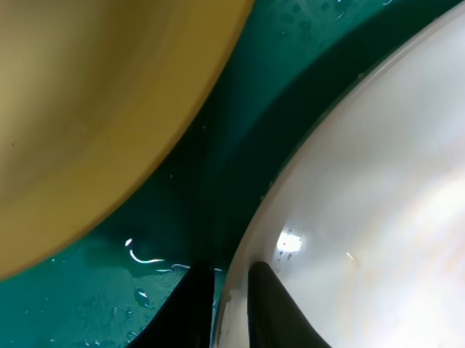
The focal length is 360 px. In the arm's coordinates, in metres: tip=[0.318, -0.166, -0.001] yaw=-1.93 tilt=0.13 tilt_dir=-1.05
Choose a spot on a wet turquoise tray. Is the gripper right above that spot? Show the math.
Wet turquoise tray: at (343, 5)
Where the gripper would land: (227, 274)
Offset right in the image ≈ 0.026 m
Offset up in the image ≈ 0.068 m
Image right, in the arm's axes = (cos(yaw), sin(yaw)) = (cos(-1.93), sin(-1.93)) = (-0.352, -0.936)
Image up, in the arm's axes = (-sin(yaw), cos(yaw)) = (0.936, -0.352)
Move = offset right * image right + offset up * image up = 0.026 * (-0.352, -0.936) + 0.068 * (0.936, -0.352) = (0.054, -0.048) m
Target = tip + move = (0.318, -0.166) + (0.054, -0.048) = (0.372, -0.214) m
Length of the move = sqrt(0.054^2 + (-0.048)^2) = 0.072 m
Lined up (within 0.02 m)? 0.072 >= 0.02, so no
